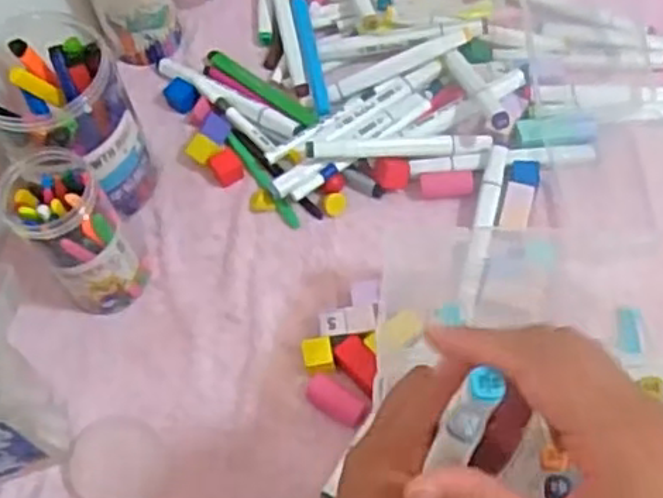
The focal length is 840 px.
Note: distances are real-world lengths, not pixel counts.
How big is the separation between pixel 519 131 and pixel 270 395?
0.928 feet

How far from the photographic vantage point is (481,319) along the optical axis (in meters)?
0.579

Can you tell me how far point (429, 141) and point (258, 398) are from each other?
239 mm

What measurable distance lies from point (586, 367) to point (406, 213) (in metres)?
0.352

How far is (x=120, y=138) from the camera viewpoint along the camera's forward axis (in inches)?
23.69

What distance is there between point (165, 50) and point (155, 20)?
0.041 m

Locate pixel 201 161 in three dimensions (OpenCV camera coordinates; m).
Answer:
(-0.104, -0.070, 0.675)

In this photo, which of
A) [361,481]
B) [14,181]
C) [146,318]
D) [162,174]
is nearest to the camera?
[361,481]

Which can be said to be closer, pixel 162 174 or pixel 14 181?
pixel 14 181

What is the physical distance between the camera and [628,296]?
1.931 ft

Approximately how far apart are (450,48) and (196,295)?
289mm

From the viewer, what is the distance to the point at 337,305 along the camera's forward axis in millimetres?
615

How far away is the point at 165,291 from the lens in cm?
63.2

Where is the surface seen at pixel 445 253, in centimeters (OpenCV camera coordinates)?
(8.4, 0.3, 62.2)

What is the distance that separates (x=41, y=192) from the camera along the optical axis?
56.6 centimetres

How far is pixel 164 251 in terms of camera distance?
650mm

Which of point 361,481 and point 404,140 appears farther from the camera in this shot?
point 404,140

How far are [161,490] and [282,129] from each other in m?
0.293

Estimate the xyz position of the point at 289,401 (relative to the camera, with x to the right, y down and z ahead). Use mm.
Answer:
(-29, 105, 580)

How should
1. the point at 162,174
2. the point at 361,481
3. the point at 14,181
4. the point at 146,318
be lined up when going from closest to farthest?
the point at 361,481
the point at 14,181
the point at 146,318
the point at 162,174

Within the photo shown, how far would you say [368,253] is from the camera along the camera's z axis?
0.634 meters

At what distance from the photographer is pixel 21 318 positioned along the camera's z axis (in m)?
0.622

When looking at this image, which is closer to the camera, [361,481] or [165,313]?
[361,481]
